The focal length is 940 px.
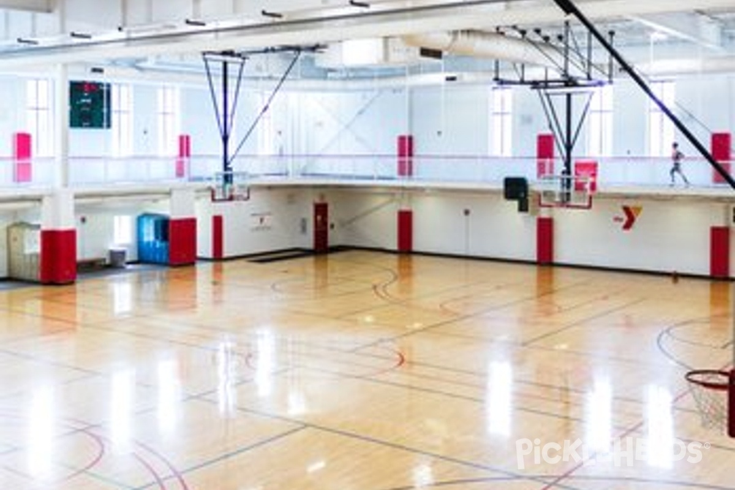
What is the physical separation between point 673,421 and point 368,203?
107ft

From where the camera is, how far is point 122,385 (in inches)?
790

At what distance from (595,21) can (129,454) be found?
18.3 m

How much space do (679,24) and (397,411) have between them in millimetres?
17138

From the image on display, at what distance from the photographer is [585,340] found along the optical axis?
1005 inches

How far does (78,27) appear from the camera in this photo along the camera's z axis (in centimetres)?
2159

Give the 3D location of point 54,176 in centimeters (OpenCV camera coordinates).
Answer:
(-1196, -264, 3597)

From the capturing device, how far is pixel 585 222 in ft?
138

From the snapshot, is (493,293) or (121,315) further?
(493,293)

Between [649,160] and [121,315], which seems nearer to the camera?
[121,315]

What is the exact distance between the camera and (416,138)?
160 ft

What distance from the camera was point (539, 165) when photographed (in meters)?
41.4

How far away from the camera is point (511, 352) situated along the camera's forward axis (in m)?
23.8

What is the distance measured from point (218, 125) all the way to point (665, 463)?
3431 cm

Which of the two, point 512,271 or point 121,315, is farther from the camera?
point 512,271

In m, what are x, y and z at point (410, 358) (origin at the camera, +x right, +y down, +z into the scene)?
(1.05, 2.77, 22.95)

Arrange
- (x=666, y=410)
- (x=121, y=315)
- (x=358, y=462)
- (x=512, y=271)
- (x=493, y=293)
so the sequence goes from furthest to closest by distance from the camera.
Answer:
1. (x=512, y=271)
2. (x=493, y=293)
3. (x=121, y=315)
4. (x=666, y=410)
5. (x=358, y=462)

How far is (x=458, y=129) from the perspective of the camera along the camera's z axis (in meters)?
47.3

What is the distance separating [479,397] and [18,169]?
23.4 m

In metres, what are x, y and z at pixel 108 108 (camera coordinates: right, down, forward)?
(-11.99, -6.30, 43.44)

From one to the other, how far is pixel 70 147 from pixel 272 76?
10.1 metres

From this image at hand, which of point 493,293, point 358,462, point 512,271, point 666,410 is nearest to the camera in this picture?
point 358,462

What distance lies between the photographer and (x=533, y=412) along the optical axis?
18.0 meters
